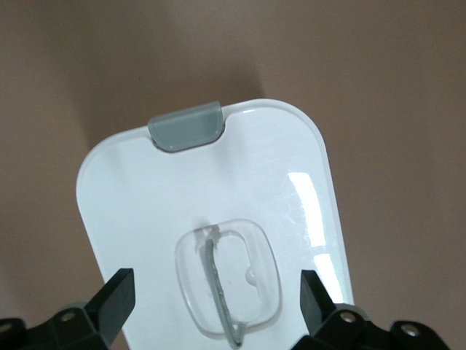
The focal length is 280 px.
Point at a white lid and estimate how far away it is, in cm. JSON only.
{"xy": [218, 189], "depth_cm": 25.9}
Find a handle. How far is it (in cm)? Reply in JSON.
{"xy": [217, 286], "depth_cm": 27.9}
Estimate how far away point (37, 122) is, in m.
0.381
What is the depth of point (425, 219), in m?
0.445
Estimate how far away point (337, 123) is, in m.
0.408
